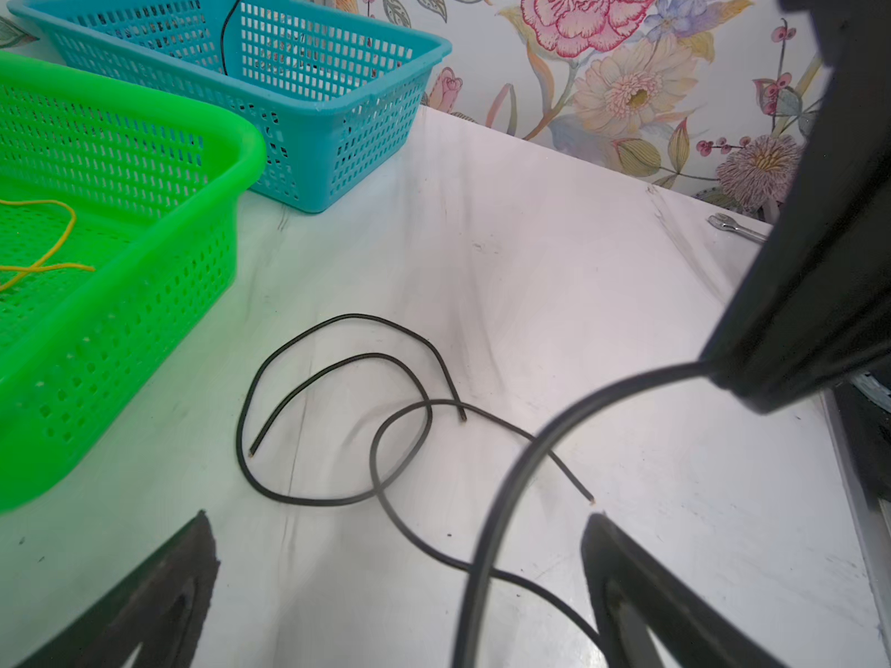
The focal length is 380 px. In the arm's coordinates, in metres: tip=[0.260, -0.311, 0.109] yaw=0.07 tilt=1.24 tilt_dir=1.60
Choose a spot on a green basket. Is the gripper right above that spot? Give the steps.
Green basket: at (1, 386)
Spot straight below the gripper: (375, 613)
Offset right in the image ≈ -0.124 m
Offset up in the image ≈ 0.038 m
Image right, in the arm's axes = (cos(yaw), sin(yaw)) = (cos(0.07), sin(0.07)) = (0.998, 0.070)
Image up, in the arm's axes = (-sin(yaw), cos(yaw)) = (-0.070, 0.998)
Move = offset right × image right + offset up × image up = -0.124 × (0.998, 0.070) + 0.038 × (-0.070, 0.998) = (-0.126, 0.029) m
New position = tip + move = (0.260, -0.311) + (-0.126, 0.029) = (0.134, -0.282) m
Length of the move = √((-0.126)² + 0.029²) = 0.129 m
Lined up (within 0.02 m)? 0.129 ≥ 0.02, so no
